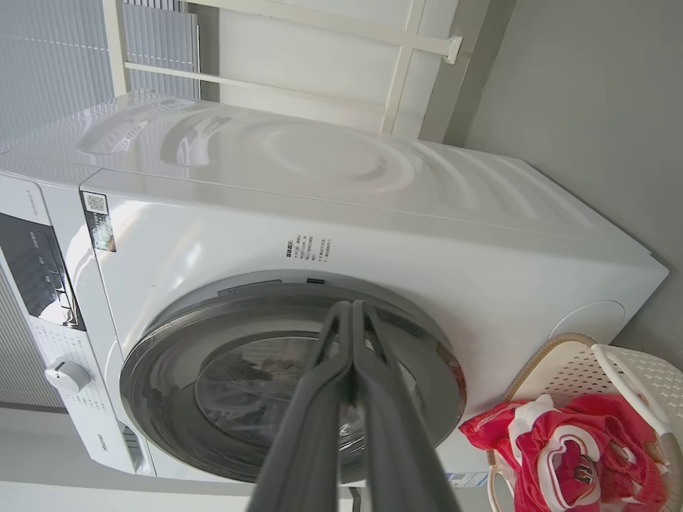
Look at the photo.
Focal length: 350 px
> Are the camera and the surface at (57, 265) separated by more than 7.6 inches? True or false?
true
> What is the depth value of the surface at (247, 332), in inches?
17 inches
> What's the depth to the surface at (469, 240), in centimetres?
42 centimetres
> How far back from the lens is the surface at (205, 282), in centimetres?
43 centimetres
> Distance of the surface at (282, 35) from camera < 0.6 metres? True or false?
false
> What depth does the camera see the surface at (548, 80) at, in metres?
0.82 metres
